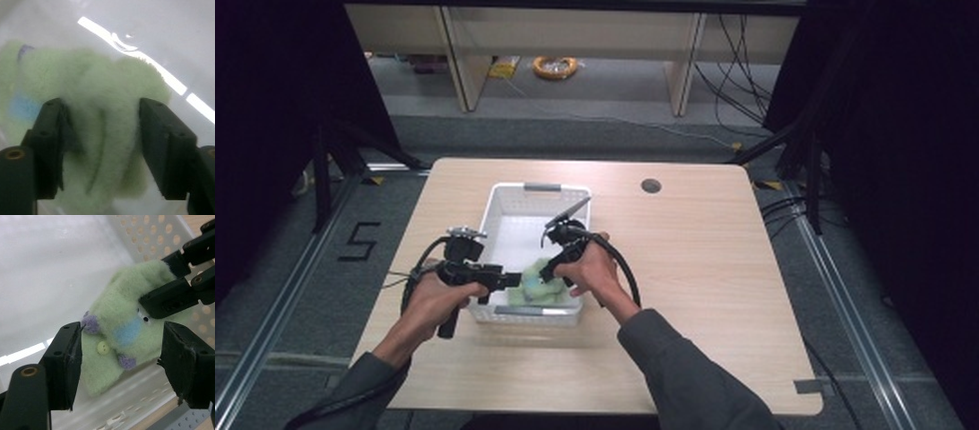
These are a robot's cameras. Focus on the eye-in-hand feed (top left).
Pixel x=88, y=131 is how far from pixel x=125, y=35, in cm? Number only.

10.1

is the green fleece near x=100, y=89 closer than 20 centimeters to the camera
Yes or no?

yes

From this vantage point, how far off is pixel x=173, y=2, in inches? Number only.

6.6

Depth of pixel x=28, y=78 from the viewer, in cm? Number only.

10.2

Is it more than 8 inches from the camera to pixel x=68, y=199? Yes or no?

no

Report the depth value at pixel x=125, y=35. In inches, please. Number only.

6.7

